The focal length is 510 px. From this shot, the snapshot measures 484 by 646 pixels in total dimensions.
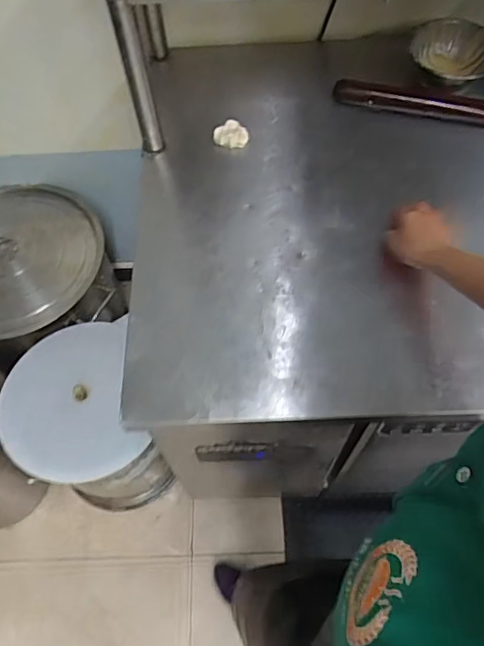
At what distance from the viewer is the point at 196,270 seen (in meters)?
0.796

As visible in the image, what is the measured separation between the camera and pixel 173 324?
75.0 cm

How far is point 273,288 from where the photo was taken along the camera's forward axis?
30.89 inches

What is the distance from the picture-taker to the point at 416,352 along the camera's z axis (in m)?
0.719

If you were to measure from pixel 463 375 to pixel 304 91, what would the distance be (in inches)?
23.74

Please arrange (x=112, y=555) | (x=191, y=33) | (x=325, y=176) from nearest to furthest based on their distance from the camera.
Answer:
(x=325, y=176) → (x=191, y=33) → (x=112, y=555)

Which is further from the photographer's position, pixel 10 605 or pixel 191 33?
pixel 10 605

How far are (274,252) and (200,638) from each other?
3.529ft

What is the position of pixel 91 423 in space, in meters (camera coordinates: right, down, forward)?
(-0.337, 0.226, 1.148)

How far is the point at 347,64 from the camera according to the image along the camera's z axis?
0.974 meters

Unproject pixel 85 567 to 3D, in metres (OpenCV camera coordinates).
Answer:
(-0.426, 0.666, 1.392)

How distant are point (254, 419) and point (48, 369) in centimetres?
66.0

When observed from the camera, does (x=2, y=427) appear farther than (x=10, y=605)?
No

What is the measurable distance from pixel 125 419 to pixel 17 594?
989 mm

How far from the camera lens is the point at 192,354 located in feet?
2.414

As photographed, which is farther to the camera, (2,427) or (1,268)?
(1,268)

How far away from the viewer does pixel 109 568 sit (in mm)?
1392

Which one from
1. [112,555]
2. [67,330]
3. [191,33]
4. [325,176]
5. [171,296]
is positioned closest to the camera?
[171,296]

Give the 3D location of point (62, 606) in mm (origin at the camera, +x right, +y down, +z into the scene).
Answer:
(-475, 752, 1352)

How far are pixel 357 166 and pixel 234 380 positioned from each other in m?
0.443

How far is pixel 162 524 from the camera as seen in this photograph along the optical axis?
144.2 cm

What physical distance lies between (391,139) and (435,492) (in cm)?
75.8

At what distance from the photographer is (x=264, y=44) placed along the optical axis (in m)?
1.060
